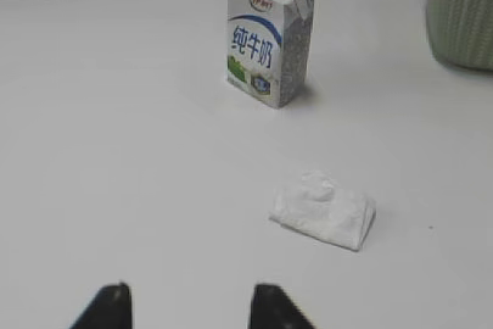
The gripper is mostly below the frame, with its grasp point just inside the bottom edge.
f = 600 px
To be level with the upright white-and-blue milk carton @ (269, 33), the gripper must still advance 36.9 centimetres.
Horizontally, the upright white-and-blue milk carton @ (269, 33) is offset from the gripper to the right.
